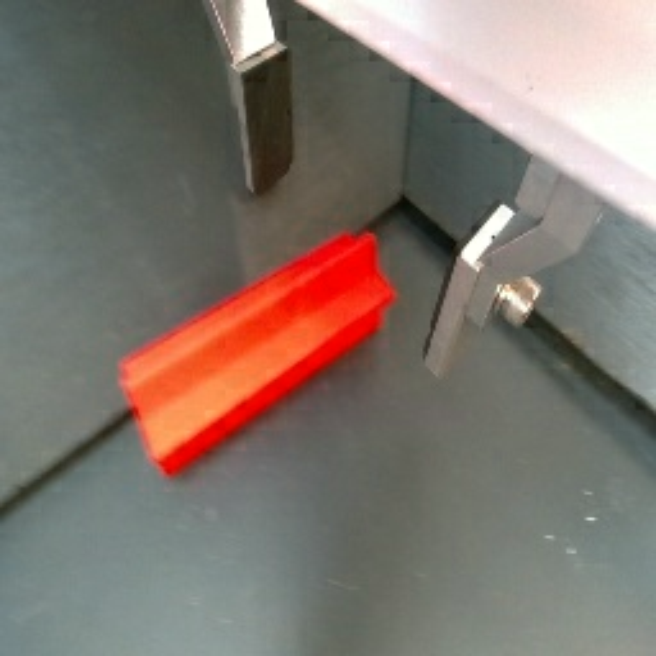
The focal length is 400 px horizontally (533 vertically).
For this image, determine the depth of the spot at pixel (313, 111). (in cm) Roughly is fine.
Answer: 18 cm.
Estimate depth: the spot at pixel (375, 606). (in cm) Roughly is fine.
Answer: 13 cm.
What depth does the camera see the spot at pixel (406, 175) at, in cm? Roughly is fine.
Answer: 21 cm.
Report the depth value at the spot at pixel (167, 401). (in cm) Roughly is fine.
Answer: 14 cm.
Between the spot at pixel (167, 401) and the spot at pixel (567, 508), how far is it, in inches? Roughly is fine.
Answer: 6 in.
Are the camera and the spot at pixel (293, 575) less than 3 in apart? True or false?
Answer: False.
